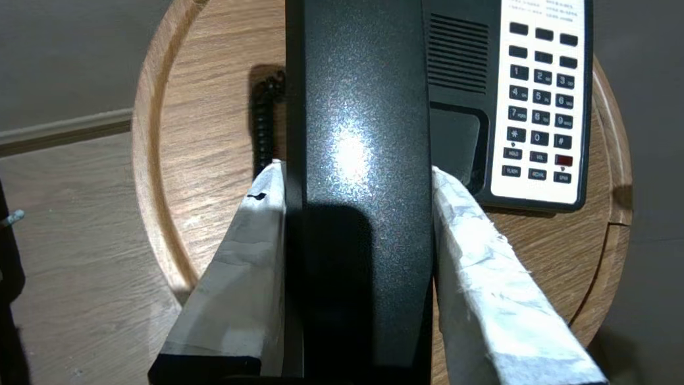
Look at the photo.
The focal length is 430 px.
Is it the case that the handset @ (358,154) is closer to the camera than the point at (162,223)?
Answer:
yes
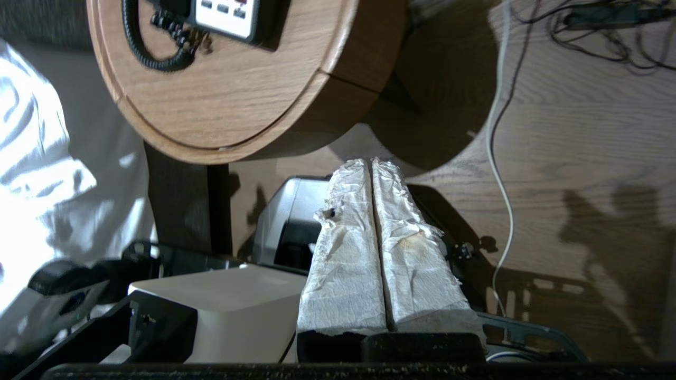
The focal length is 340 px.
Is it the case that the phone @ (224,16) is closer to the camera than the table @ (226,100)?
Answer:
yes
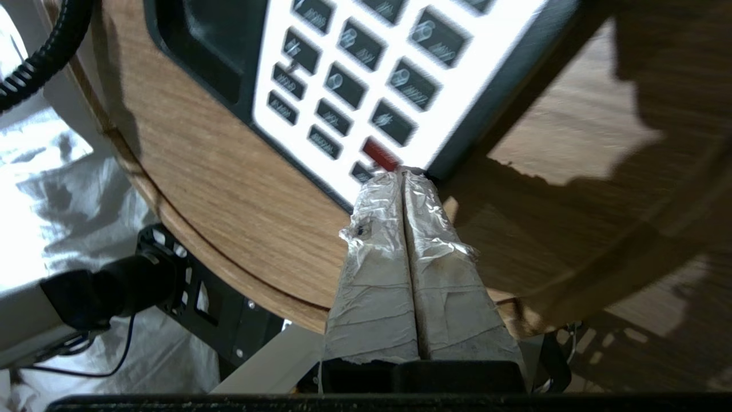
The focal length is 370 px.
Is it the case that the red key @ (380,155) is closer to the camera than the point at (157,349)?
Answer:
yes
